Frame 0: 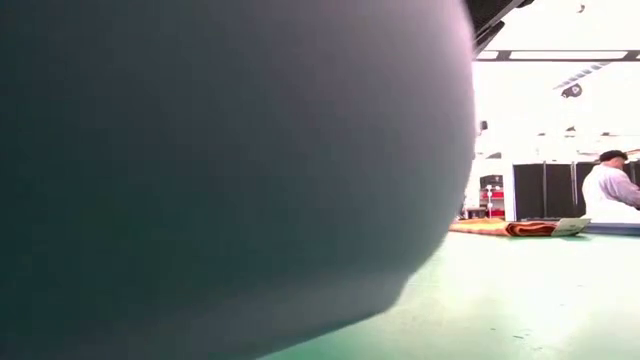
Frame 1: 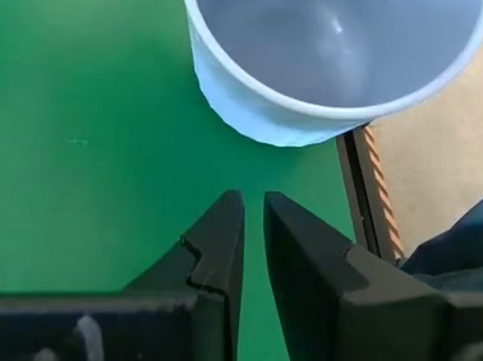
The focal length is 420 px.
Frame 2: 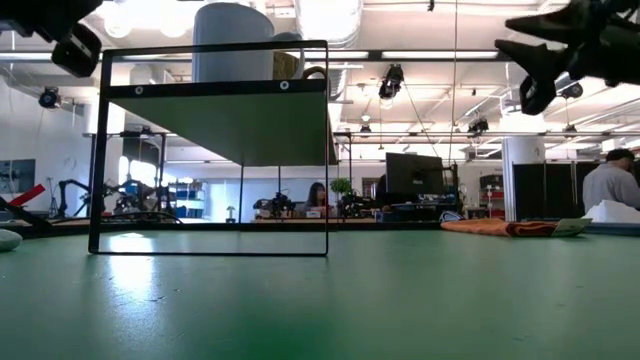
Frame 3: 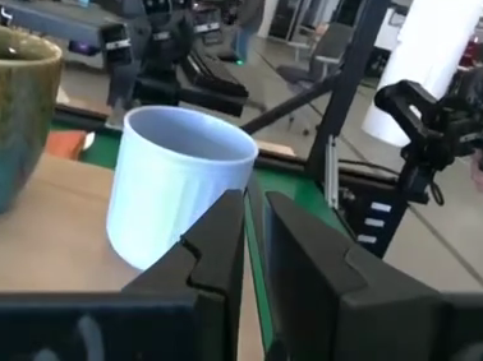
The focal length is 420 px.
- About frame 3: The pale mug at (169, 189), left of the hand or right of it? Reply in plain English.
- Left, judging by the image.
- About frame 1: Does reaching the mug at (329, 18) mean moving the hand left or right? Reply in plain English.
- Pretty sure it's right.
